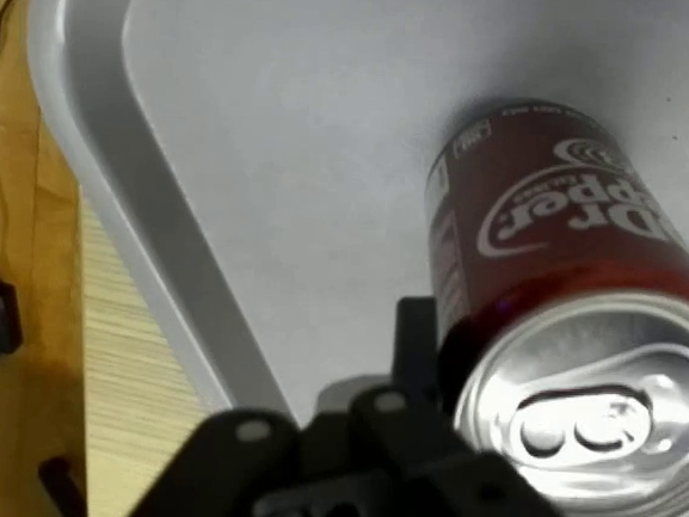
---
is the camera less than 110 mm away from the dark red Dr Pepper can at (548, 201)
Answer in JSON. {"result": false}
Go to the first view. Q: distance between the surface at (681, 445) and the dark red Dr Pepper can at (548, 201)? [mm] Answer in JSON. {"result_mm": 53}
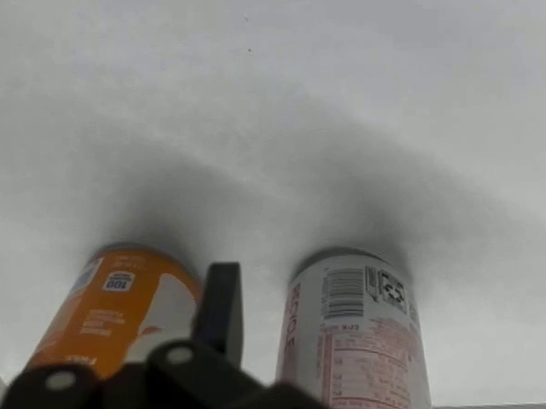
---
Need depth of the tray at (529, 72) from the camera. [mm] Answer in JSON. {"result_mm": 241}
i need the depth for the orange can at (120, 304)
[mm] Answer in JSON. {"result_mm": 250}
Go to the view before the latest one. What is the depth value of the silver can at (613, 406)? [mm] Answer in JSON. {"result_mm": 148}
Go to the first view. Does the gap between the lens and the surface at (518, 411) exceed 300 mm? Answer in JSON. {"result": false}
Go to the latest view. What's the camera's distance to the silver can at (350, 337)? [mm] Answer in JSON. {"result_mm": 232}
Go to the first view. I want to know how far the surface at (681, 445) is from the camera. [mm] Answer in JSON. {"result_mm": 149}
